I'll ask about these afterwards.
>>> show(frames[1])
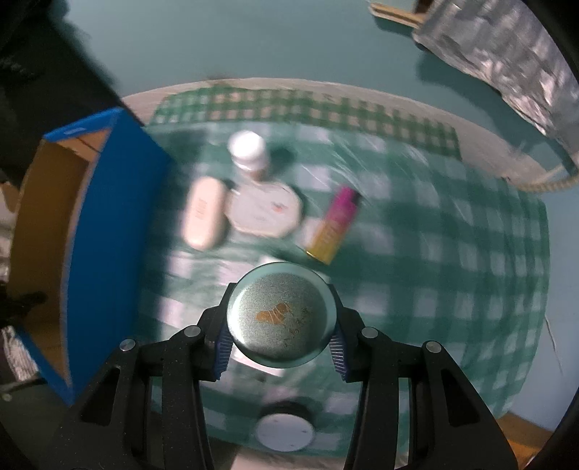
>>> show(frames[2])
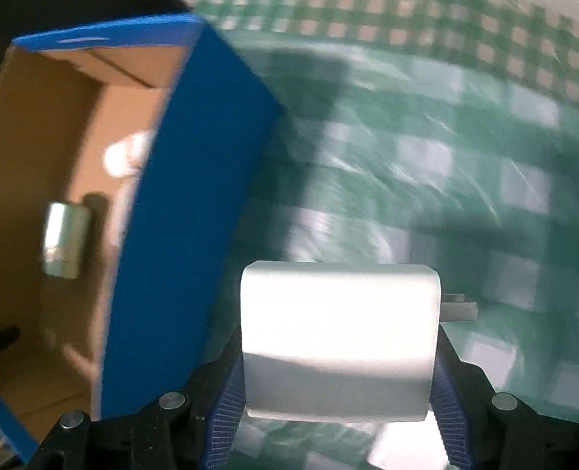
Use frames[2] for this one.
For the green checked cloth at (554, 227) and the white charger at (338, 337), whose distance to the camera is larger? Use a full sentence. Of the green checked cloth at (554, 227) and the white charger at (338, 337), the more distant from the viewpoint is the green checked cloth.
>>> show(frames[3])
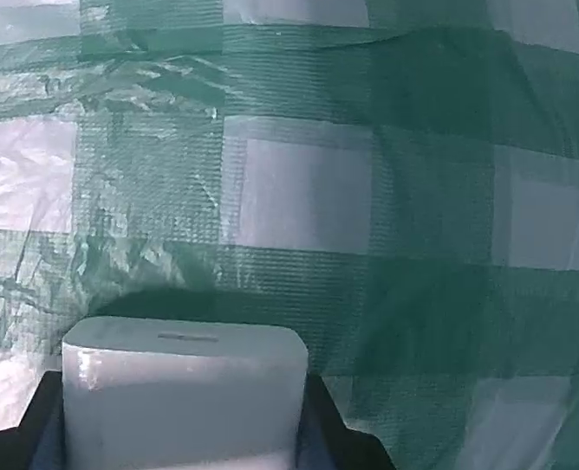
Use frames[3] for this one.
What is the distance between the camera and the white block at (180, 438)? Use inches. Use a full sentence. The white block at (180, 438) appears at a camera distance of 3.6in.
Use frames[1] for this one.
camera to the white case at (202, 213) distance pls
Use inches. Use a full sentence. The range from the camera to the white case at (202, 213) is 7.9in.
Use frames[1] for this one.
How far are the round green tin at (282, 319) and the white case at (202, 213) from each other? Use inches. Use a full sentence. Measured in 3D, the distance from the round green tin at (282, 319) to the white case at (202, 213) is 5.9in.
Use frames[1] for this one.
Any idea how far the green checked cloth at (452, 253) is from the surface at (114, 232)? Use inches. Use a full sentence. The green checked cloth at (452, 253) and the surface at (114, 232) are 13.8in apart.
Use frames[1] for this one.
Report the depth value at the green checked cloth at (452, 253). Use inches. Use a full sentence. The green checked cloth at (452, 253) lies at roughly 7.7in from the camera.
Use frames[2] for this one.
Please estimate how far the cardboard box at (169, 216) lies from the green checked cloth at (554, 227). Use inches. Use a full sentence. The cardboard box at (169, 216) and the green checked cloth at (554, 227) are 8.7in apart.
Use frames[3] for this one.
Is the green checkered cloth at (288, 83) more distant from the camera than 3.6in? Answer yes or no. yes
